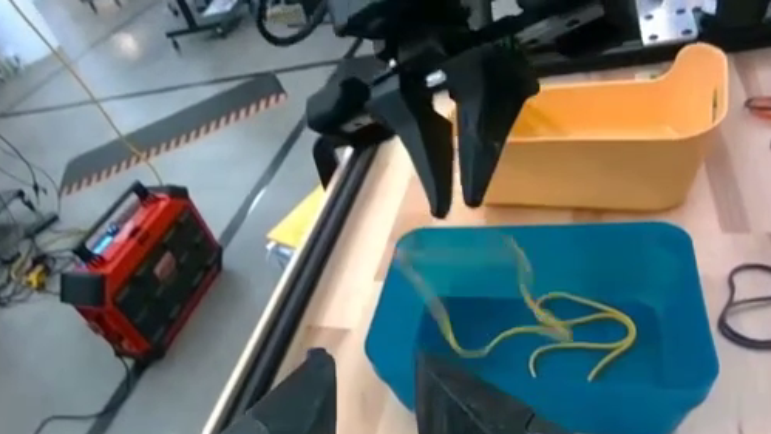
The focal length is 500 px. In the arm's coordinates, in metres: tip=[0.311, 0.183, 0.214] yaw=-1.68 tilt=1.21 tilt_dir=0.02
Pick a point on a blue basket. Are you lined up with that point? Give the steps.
Blue basket: at (623, 264)
Where the gripper would land, going straight down: below the image
Error right in the image ≈ 0.136 m
Error up in the image ≈ 0.191 m
Image right, in the arm's axes = (cos(yaw), sin(yaw)) = (cos(-1.68), sin(-1.68)) = (-0.109, -0.994)
Image up, in the arm's axes = (-sin(yaw), cos(yaw)) = (0.994, -0.109)
Move = error right × image right + error up × image up = 0.136 × (-0.109, -0.994) + 0.191 × (0.994, -0.109) = (0.175, -0.156) m
Goal = tip + move = (0.311, 0.183) + (0.175, -0.156) = (0.486, 0.027) m
Distance to move = √(0.175² + (-0.156)²) = 0.234 m
Lined up (within 0.02 m)? 0.234 ≥ 0.02, so no
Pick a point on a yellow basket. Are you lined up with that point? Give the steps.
Yellow basket: at (606, 149)
Where the gripper would land, going straight down: below the image
Error right in the image ≈ 0.155 m
Error up in the image ≈ 0.272 m
Image right, in the arm's axes = (cos(yaw), sin(yaw)) = (cos(-1.68), sin(-1.68)) = (-0.109, -0.994)
Image up, in the arm's axes = (-sin(yaw), cos(yaw)) = (0.994, -0.109)
Move = error right × image right + error up × image up = 0.155 × (-0.109, -0.994) + 0.272 × (0.994, -0.109) = (0.253, -0.184) m
Goal = tip + move = (0.311, 0.183) + (0.253, -0.184) = (0.564, -0.001) m
Distance to move = √(0.253² + (-0.184)²) = 0.313 m
Lined up (within 0.02 m)? 0.313 ≥ 0.02, so no
